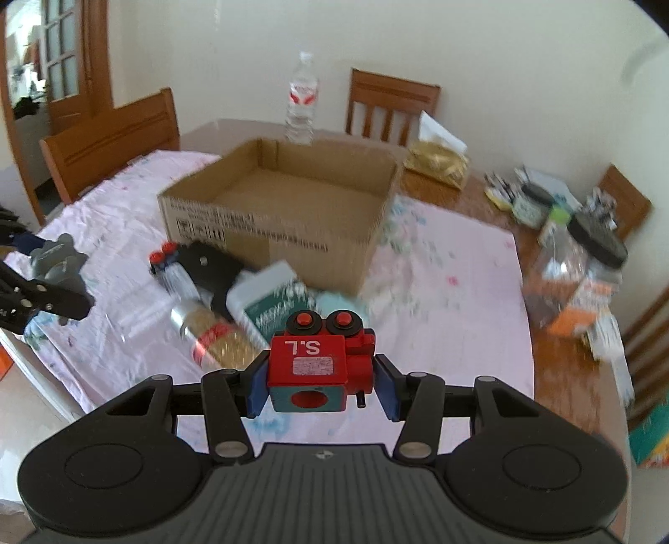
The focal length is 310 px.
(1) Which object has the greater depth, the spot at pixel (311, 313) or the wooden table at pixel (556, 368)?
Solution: Probably the wooden table at pixel (556, 368).
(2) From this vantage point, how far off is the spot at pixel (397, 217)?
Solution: Its depth is about 462 millimeters.
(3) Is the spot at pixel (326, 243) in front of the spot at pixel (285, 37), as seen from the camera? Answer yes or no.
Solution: Yes.
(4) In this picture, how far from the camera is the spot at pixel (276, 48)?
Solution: The spot at pixel (276, 48) sits about 1129 millimeters away.
